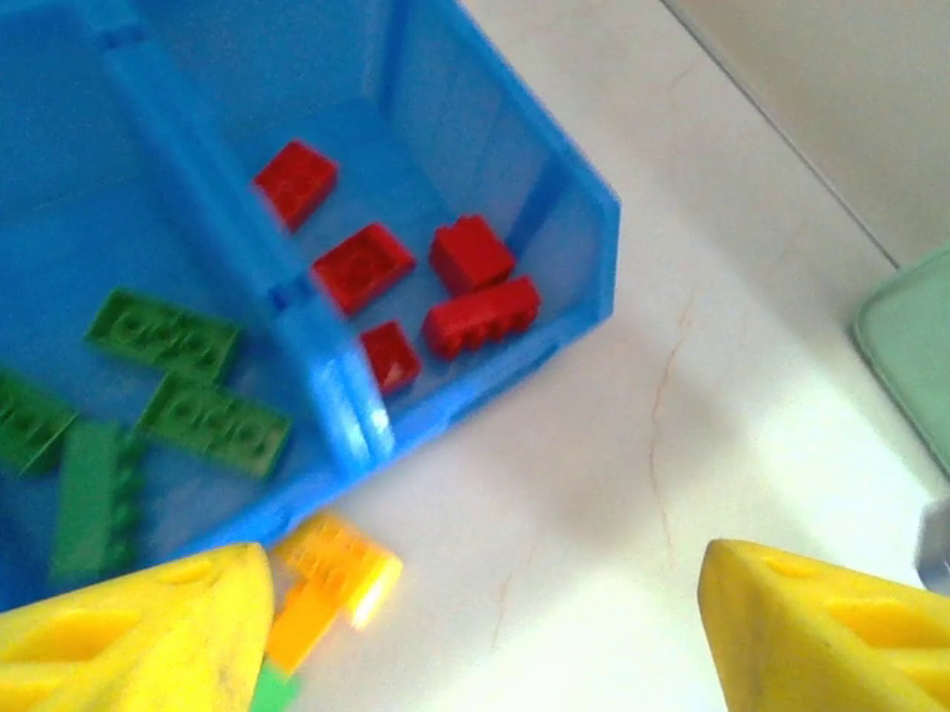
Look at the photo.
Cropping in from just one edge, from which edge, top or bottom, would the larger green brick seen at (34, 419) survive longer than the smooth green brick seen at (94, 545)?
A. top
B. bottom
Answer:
B
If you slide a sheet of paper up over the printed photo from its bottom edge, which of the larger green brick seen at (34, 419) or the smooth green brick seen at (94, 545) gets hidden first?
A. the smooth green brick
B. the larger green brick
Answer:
A
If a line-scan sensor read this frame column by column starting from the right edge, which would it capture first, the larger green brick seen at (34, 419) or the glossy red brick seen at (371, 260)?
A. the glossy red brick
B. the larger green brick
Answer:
A
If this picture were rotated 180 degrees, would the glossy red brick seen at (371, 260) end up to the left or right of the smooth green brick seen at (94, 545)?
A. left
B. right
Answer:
A
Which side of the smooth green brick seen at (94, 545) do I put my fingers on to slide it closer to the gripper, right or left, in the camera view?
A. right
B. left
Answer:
B
